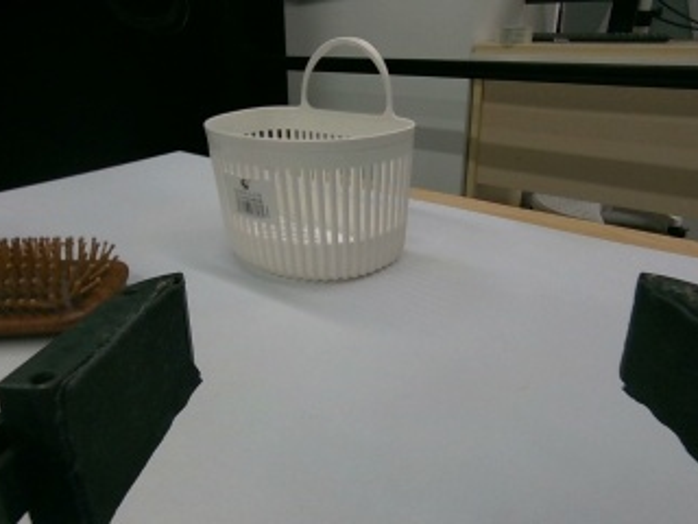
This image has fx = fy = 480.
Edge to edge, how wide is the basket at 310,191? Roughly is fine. 14 cm
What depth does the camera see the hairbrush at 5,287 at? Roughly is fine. 27 cm
